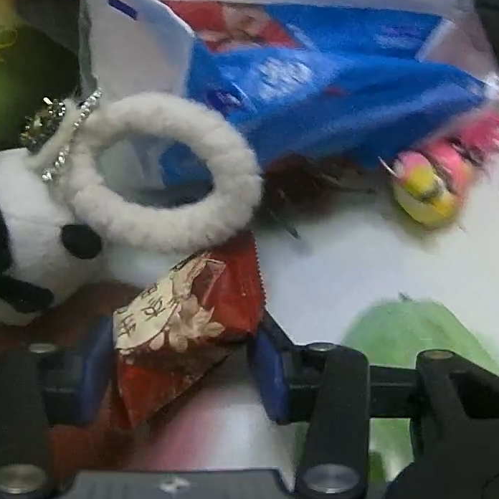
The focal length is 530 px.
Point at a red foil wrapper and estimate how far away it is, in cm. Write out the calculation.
Position in the image: (186, 322)
Endpoints: (149, 288), (211, 369)
Apparent span = √((211 − 149)² + (369 − 288)²) = 102 px
Real span ≈ 2.8 cm
Depth = focal length × real span ÷ apparent span = 530 × 2.8 ÷ 102 = 14.5 cm
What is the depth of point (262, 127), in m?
0.163
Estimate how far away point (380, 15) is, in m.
0.177
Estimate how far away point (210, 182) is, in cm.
18.1
